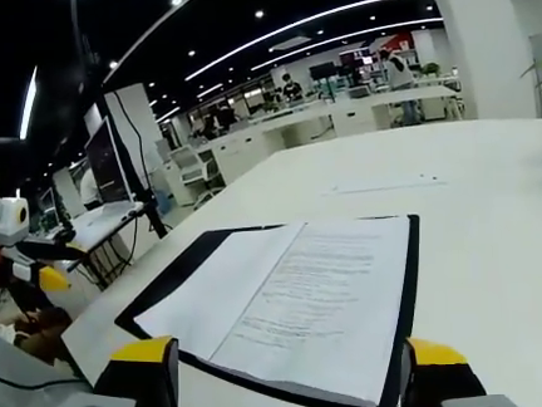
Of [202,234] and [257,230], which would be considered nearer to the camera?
[257,230]

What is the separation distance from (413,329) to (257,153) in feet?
8.787

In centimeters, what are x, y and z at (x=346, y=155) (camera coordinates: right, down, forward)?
(24.9, -16.3, 84.6)

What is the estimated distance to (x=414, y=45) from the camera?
519.4 cm

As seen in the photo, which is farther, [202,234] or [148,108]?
[148,108]

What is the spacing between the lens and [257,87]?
5.636 metres

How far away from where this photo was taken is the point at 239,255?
470 mm

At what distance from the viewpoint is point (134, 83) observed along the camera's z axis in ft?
14.518

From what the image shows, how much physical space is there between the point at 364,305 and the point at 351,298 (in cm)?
2.0

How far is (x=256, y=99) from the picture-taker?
222.41 inches

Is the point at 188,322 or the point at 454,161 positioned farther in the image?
the point at 454,161

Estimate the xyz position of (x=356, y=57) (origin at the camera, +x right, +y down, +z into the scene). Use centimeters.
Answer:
(160.1, -287.3, 439.1)

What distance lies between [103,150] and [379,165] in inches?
29.49

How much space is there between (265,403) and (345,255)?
221 millimetres

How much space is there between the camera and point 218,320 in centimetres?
31.5

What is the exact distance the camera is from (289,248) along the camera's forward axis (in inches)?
16.57

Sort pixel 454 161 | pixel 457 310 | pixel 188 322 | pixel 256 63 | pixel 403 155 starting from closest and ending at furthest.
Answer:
pixel 457 310 < pixel 188 322 < pixel 454 161 < pixel 403 155 < pixel 256 63

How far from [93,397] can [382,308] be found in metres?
0.258

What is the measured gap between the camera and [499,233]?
265 mm

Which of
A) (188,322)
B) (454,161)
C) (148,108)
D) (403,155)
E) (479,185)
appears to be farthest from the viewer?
(148,108)

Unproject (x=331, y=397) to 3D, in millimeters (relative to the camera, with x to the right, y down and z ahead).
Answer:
(49, 160, 174)

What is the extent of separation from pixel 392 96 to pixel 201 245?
2.652 m

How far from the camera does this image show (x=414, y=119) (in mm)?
3978
